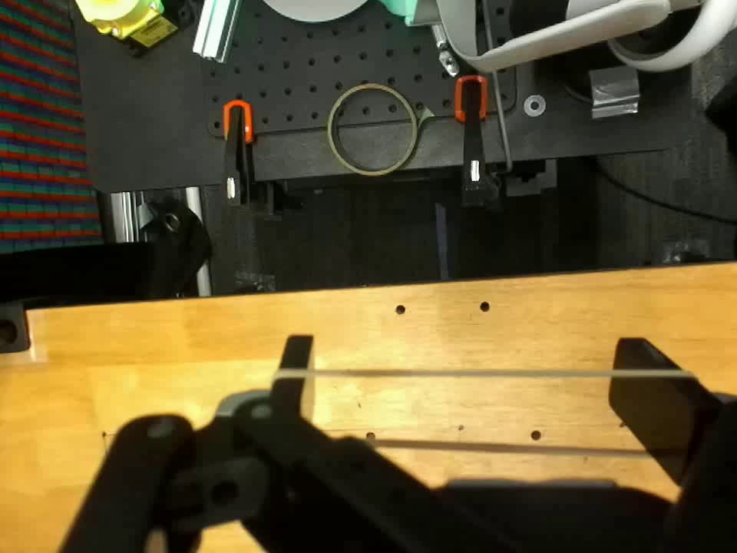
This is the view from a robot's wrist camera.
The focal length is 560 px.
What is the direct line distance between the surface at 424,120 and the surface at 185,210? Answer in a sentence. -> It's about 1.20 m.
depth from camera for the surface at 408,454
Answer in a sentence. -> It's roughly 0.57 m from the lens.
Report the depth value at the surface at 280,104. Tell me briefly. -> 0.58 m.
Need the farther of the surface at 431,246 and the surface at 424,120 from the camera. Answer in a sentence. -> The surface at 431,246 is the more distant one.
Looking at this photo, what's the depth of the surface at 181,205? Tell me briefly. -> Depth: 1.61 m.
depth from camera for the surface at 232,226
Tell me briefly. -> About 1.56 m.
